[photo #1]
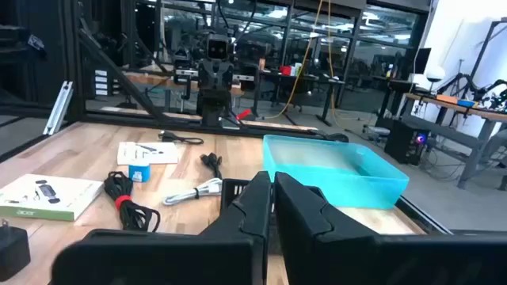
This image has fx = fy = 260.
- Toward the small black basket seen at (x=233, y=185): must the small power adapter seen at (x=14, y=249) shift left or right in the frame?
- Right
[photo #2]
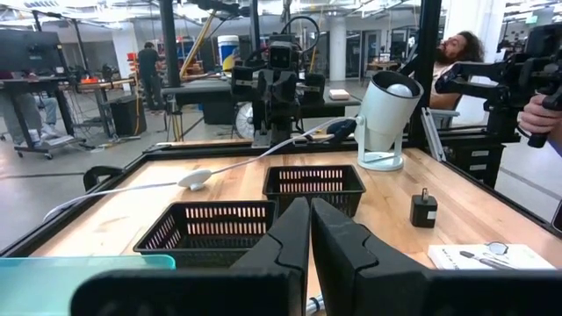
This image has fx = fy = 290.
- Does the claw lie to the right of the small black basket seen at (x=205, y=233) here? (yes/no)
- Yes
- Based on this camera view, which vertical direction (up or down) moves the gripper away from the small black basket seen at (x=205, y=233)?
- Up
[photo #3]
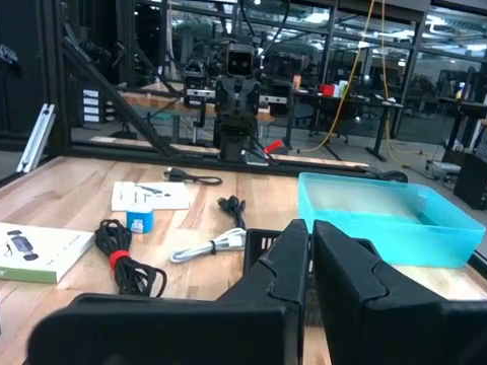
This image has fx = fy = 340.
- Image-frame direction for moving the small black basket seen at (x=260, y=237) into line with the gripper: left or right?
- Right
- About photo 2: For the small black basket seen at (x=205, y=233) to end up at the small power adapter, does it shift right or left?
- Right
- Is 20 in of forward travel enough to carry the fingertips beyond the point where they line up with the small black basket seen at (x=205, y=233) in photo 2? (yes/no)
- Yes
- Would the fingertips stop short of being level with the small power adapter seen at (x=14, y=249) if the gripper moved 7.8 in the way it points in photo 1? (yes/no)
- No
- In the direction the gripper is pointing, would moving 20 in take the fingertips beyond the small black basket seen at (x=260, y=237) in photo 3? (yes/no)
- Yes
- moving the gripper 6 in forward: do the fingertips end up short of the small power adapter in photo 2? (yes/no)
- Yes
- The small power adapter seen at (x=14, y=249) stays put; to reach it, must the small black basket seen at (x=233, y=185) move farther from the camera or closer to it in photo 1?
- Closer
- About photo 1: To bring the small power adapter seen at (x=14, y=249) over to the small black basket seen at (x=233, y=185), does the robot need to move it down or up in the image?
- Up
